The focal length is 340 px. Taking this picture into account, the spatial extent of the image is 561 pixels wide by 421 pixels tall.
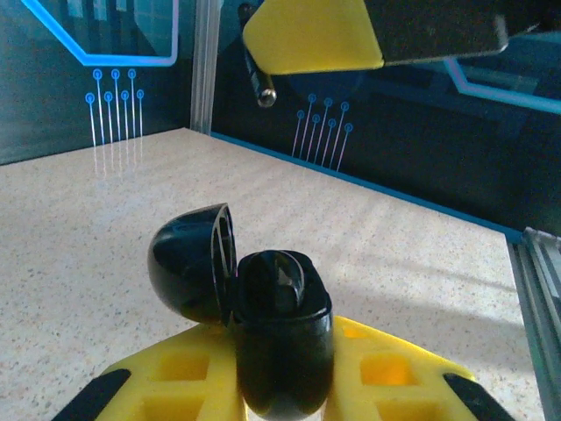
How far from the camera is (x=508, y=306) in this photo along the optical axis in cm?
39.3

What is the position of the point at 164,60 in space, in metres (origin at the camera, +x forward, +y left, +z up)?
(0.706, 0.242, 0.310)

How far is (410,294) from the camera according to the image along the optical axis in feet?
1.264

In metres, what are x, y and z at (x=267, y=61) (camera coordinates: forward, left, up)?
(0.103, 0.004, 0.045)

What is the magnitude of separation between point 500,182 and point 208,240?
67.7 cm

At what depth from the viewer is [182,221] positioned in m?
0.073

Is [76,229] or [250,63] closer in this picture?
[250,63]

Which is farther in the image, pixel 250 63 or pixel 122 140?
pixel 122 140

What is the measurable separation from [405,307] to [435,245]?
173 mm

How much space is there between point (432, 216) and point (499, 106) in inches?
8.40

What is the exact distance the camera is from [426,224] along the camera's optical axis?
0.556 meters

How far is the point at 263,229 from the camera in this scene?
459 millimetres

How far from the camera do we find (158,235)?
0.229 feet

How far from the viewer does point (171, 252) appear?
6.4cm

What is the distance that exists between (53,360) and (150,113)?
578 mm

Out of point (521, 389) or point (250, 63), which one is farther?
point (521, 389)

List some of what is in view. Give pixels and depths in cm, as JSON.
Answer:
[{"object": "small dark earbud", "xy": [186, 267], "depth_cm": 6.1}, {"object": "dark wall", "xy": [421, 132], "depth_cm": 63.9}, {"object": "black charging case", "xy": [280, 351], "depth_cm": 6.0}]

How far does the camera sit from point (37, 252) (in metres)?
0.346
